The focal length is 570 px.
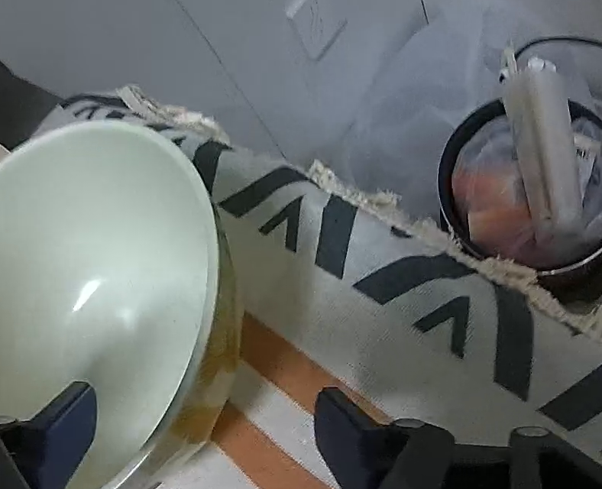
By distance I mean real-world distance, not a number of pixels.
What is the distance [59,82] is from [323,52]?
1.278ft

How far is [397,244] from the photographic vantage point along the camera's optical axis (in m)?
0.221

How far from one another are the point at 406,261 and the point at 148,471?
0.120 meters

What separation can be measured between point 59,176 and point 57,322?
6.7 centimetres

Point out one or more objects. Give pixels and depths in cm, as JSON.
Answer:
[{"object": "black bin", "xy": [532, 206], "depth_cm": 58.1}]

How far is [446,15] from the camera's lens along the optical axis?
0.816 m

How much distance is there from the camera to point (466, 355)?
192mm

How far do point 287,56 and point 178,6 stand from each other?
0.192 meters

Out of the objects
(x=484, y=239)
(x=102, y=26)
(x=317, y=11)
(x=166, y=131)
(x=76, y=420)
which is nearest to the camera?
(x=76, y=420)

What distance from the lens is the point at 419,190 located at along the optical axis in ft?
2.415

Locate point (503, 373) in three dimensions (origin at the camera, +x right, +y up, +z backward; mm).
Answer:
(72, -44, -187)

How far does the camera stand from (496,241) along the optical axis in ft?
1.979

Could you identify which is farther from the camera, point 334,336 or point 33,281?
point 33,281

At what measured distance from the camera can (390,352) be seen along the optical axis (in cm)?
20.0

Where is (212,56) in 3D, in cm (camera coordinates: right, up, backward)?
(-9.1, 20.4, -58.8)

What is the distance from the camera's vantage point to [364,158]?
819mm

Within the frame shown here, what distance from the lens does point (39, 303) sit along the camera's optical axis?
0.232 meters

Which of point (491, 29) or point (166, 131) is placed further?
point (491, 29)
